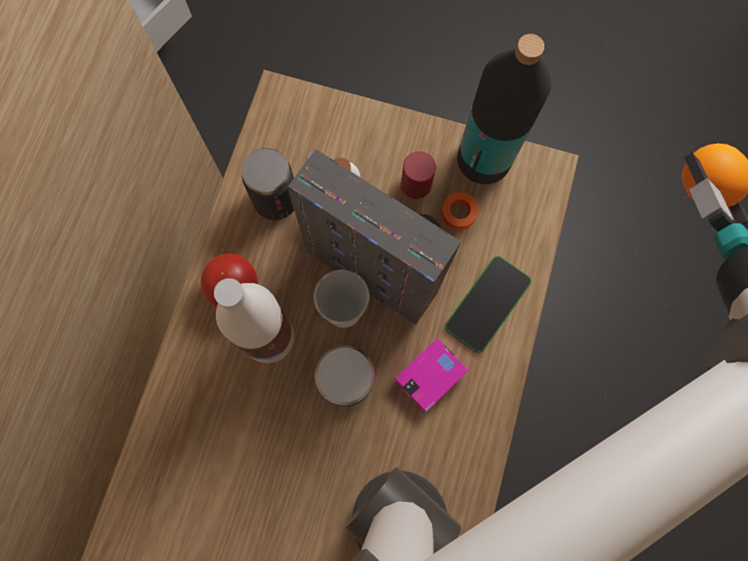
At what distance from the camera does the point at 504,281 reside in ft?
3.327

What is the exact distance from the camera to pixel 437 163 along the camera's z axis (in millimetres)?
1068

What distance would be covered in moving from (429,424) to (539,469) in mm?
851

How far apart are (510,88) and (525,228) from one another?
0.938ft

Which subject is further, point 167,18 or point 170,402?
point 167,18

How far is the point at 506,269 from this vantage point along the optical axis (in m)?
1.019

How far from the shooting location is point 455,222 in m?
1.024

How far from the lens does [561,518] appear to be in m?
0.459

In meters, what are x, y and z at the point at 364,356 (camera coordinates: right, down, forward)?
(-0.014, 0.109, 0.957)

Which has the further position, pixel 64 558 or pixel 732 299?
pixel 64 558

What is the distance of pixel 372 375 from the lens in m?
0.952

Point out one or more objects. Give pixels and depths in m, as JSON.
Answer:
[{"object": "box", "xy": [431, 375], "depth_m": 0.959}, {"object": "can", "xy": [344, 376], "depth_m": 0.950}]

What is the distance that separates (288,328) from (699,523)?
131.3 centimetres

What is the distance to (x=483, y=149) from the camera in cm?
94.8

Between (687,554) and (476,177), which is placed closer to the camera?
(476,177)

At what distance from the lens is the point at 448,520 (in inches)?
32.47

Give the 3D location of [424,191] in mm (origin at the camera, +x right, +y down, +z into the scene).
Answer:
(78, -136, 1027)

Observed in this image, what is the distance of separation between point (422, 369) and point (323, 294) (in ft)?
0.582
